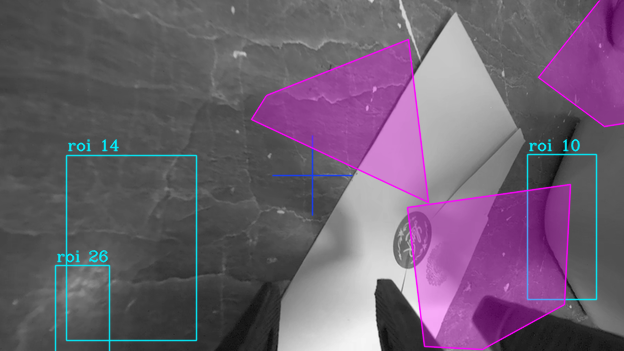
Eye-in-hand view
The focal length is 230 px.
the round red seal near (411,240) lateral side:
right
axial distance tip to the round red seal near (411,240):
3.7 cm
